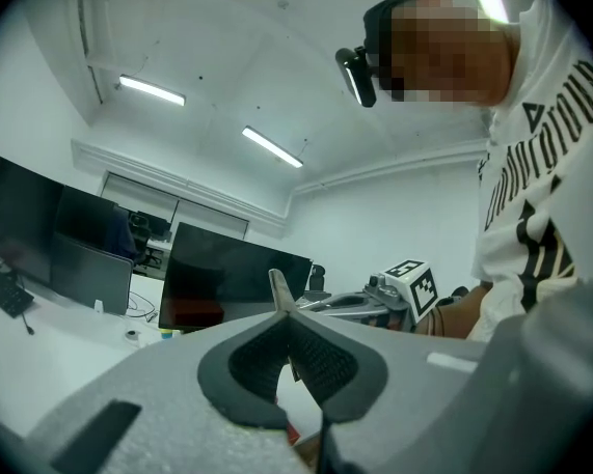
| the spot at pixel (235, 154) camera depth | 326.7 centimeters |
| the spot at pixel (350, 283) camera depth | 260.0 centimeters |
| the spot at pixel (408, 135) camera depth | 200.4 centimeters |
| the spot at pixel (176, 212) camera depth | 293.6 centimeters |
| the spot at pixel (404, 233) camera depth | 215.2 centimeters |
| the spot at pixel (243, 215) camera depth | 362.0 centimeters |
